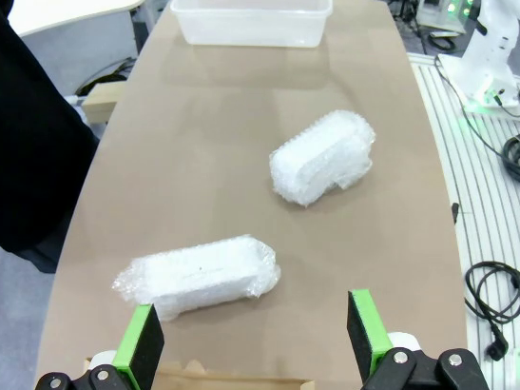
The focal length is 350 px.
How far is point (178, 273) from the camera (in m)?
0.374
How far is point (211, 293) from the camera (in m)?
0.376
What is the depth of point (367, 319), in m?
0.125
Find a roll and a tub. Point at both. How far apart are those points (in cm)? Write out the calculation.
Roll: at (199, 276), depth ~ 37.2 cm
Tub: at (251, 11), depth ~ 58.4 cm
Difference in the image plane ~ 45.3 cm
Depth difference = 58.4 - 37.2 = 21.2 cm
Straight-line distance = sqrt(difference in the image plane**2 + depth difference**2) = sqrt(45.3**2 + 21.2**2) = 50.0 cm
